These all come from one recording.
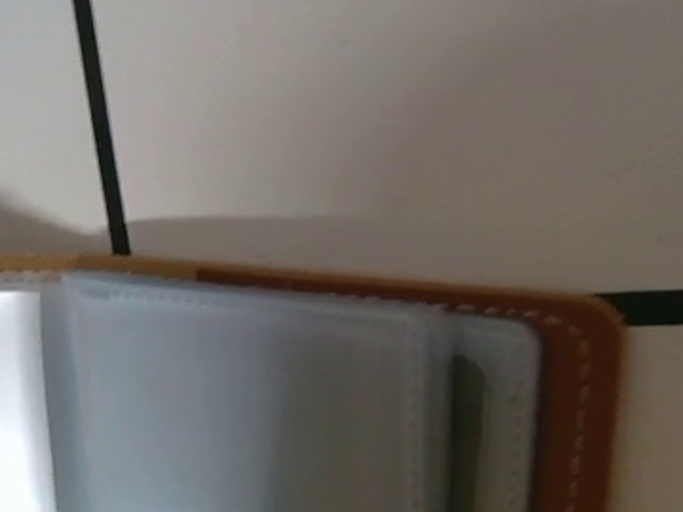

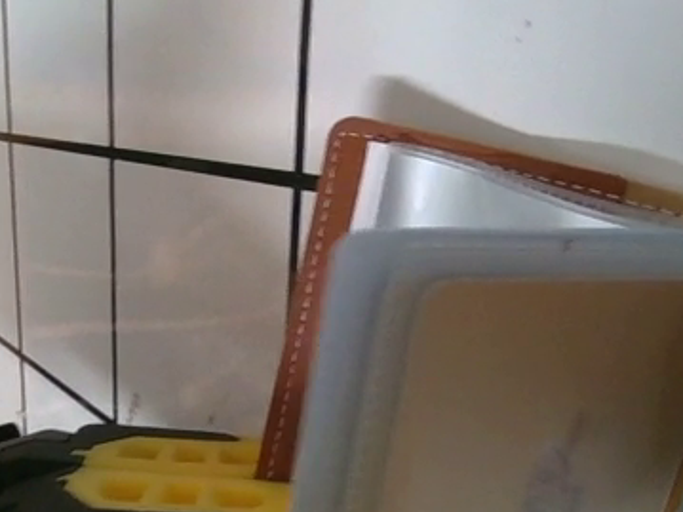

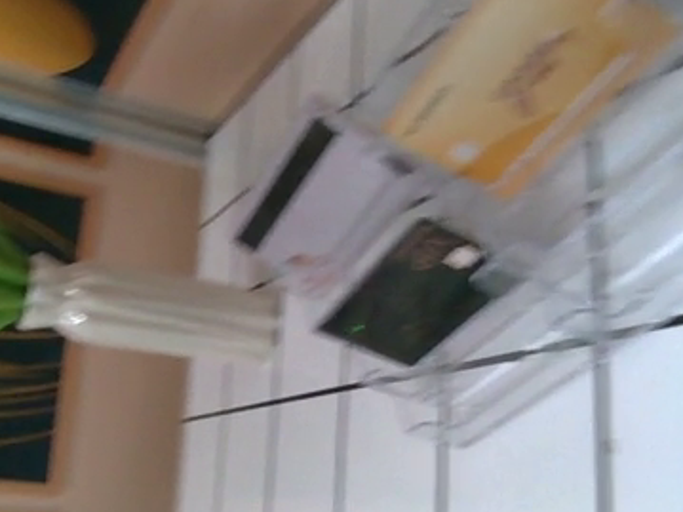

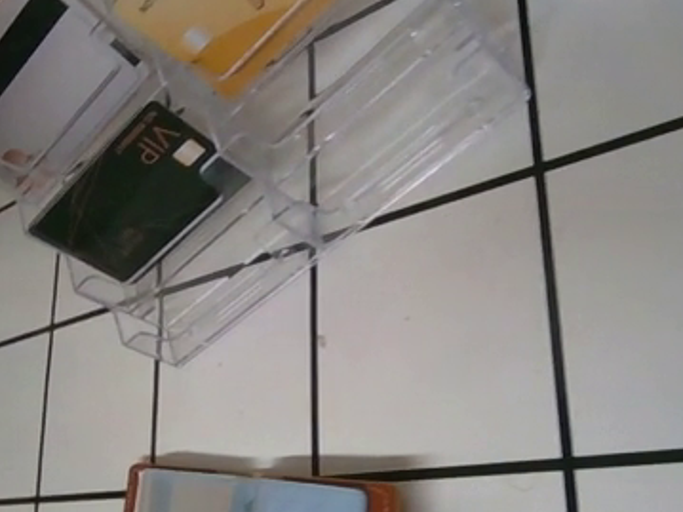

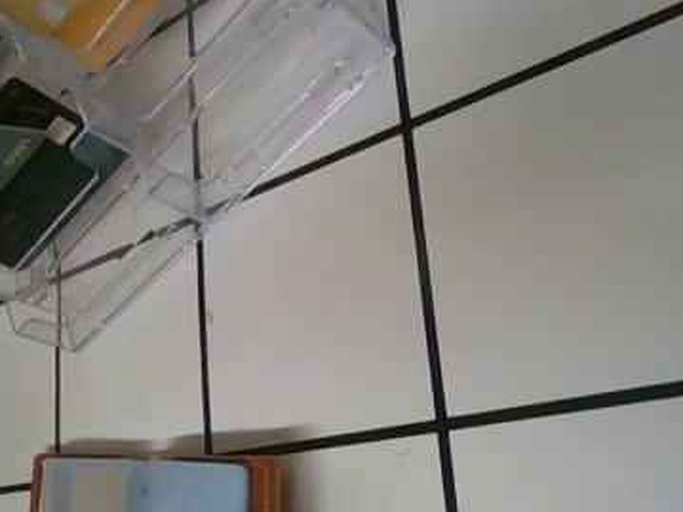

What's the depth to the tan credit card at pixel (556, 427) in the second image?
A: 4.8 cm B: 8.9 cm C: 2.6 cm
B

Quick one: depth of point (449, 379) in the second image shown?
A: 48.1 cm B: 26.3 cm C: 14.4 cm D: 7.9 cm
D

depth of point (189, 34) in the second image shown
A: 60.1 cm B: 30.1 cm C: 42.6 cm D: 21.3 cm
D

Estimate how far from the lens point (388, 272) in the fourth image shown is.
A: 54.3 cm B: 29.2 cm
B

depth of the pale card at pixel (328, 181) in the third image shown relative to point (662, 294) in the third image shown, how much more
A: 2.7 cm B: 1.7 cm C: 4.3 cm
C

